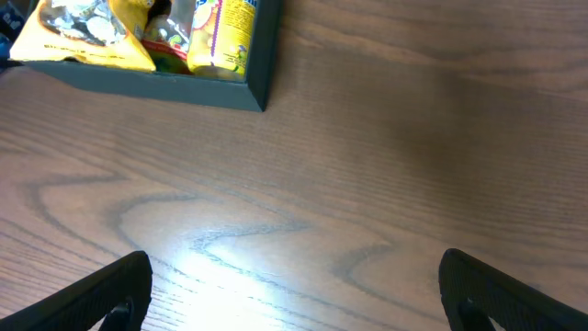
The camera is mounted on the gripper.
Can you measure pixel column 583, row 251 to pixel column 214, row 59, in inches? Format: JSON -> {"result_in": 14.3}
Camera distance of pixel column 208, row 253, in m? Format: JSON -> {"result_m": 0.290}
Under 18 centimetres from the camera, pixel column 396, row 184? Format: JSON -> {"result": false}
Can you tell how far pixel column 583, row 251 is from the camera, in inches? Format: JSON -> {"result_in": 10.5}
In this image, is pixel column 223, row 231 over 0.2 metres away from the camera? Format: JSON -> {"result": true}
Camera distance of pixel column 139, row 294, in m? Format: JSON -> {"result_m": 0.090}
